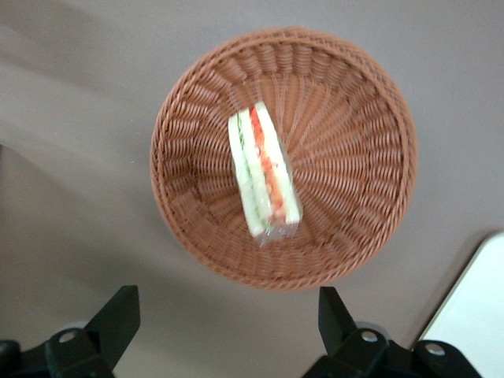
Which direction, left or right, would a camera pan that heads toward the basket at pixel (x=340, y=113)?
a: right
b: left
a
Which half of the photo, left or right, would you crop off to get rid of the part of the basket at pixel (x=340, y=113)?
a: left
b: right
b
